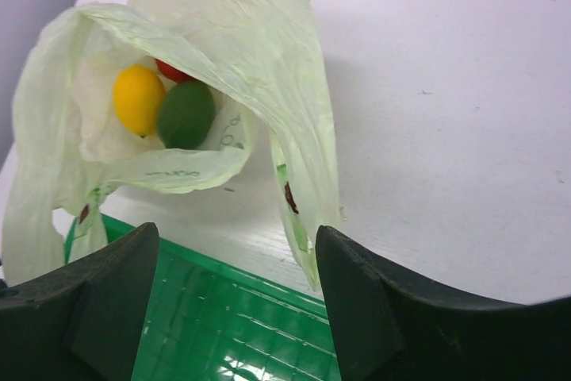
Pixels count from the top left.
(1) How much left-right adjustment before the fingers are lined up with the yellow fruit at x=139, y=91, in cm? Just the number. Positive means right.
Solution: -11.2
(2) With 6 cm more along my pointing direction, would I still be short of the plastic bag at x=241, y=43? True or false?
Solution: true
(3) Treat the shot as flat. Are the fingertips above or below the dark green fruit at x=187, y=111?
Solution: below
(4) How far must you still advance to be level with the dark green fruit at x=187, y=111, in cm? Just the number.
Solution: 22.5
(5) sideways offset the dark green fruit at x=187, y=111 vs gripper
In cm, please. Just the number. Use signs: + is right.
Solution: -5.6
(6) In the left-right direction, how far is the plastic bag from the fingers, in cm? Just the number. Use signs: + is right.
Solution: +0.3
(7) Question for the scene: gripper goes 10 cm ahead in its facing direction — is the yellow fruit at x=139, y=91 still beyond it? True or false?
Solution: true
